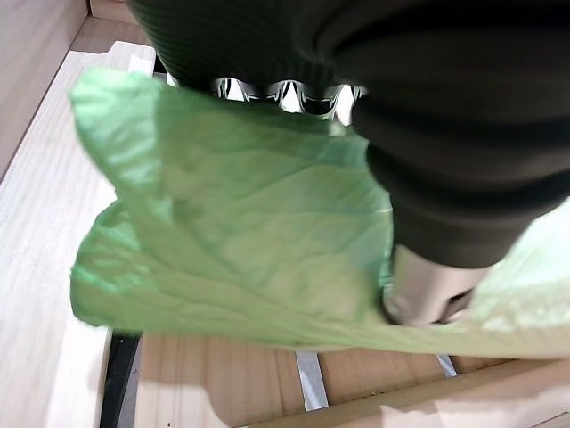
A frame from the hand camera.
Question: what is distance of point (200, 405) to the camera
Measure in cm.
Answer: From the lens, point (200, 405) is about 10.1 centimeters away.

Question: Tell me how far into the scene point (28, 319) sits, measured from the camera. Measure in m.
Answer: Looking through the camera, point (28, 319) is about 0.112 meters away.

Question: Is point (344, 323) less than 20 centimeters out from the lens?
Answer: Yep

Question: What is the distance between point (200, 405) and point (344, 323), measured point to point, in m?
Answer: A straight line from point (200, 405) to point (344, 323) would be 0.060 meters long.

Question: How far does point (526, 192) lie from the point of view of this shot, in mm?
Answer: The camera is separated from point (526, 192) by 54 millimeters.

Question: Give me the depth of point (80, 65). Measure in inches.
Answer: The range from the camera to point (80, 65) is 7.9 inches.

